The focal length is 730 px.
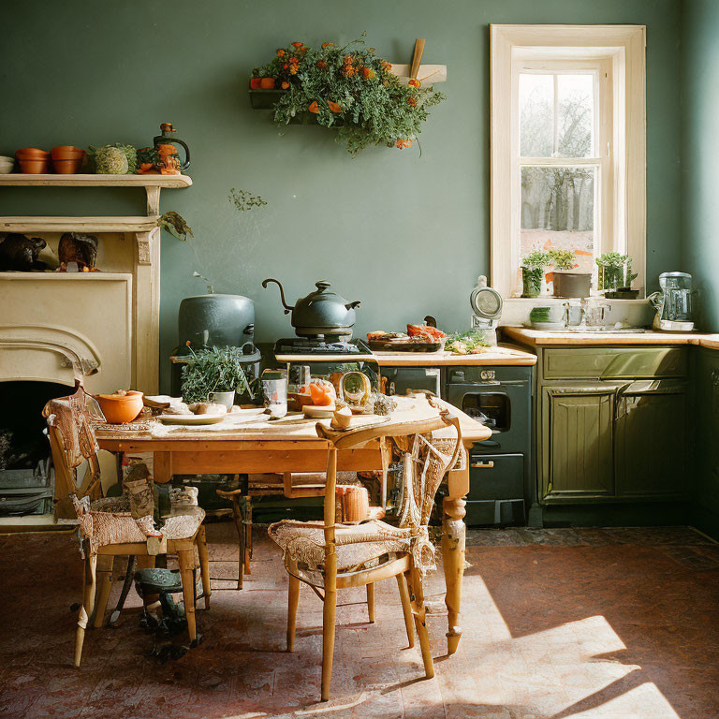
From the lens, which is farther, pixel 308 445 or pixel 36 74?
pixel 36 74

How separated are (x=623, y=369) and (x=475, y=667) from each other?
2.07 meters

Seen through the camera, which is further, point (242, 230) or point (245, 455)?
point (242, 230)

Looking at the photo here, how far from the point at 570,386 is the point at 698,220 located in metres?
1.34

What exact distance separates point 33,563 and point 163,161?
7.27 feet

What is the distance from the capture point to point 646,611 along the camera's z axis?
2.92 metres

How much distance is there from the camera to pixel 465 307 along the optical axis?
4.52m

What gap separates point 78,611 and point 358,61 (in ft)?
10.3

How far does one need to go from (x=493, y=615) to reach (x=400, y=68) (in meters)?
3.06

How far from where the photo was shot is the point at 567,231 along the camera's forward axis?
4672 millimetres

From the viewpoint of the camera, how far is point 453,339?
4.27m

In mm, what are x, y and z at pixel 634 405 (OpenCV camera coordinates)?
(1493, 252, 3990)

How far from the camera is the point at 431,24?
173 inches

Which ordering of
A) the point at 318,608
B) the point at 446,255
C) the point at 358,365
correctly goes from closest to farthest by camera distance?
the point at 318,608 → the point at 358,365 → the point at 446,255

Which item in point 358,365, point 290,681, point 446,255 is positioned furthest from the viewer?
point 446,255

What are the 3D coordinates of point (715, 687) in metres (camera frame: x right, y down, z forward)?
(1.14, 1.05, 2.34)

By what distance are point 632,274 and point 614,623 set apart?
7.87 feet

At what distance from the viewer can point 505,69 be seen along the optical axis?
4.39m

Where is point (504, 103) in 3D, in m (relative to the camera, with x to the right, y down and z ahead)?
(0.87, -1.54, 4.41)

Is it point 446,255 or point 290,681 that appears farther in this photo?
point 446,255

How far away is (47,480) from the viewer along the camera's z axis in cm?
433

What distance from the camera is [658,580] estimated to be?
10.6 feet

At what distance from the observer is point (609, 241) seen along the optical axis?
4.65m
